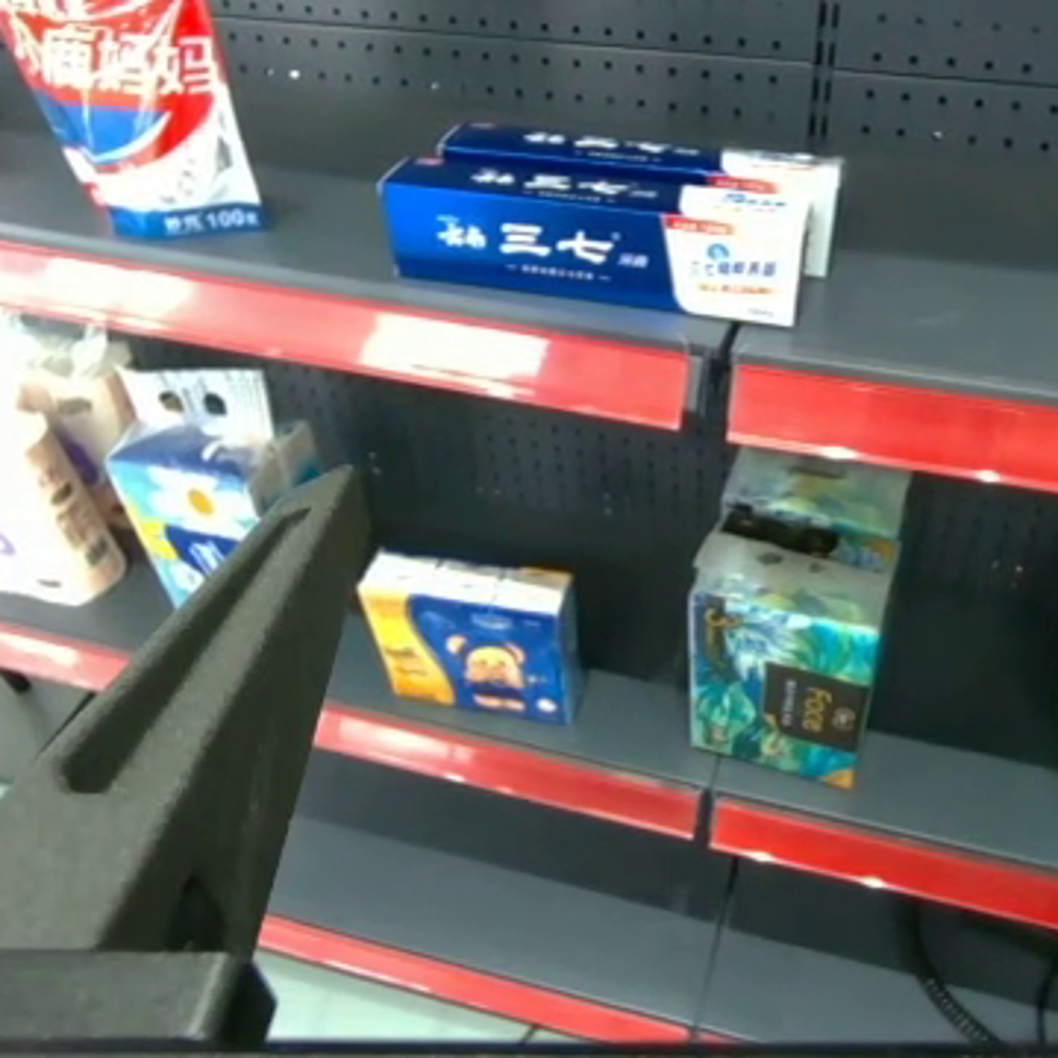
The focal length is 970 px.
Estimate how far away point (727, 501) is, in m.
0.731
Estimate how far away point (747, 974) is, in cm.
101.4
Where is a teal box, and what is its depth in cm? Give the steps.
Location: (783, 606)
Edges: (691, 638), (874, 681)
Size in pixels = √((874 − 691)² + (681 − 638)²) = 188 px
Actual size ≈ 13.1 cm
Depth = focal length × actual size ÷ size in pixels = 970 × 13.1 ÷ 188 = 67.6 cm
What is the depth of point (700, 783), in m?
0.765
